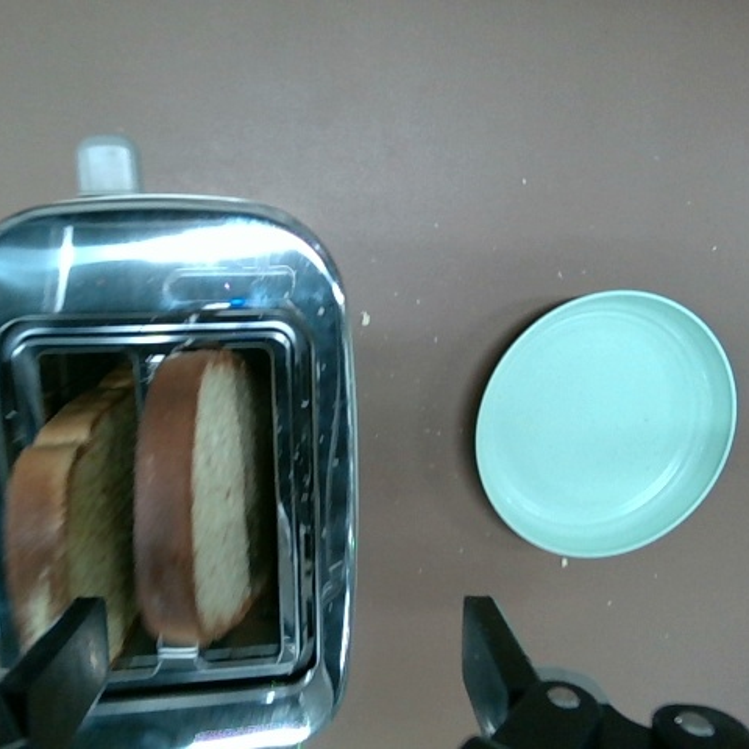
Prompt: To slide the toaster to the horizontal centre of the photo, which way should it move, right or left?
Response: right

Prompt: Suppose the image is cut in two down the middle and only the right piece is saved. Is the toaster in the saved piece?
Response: no

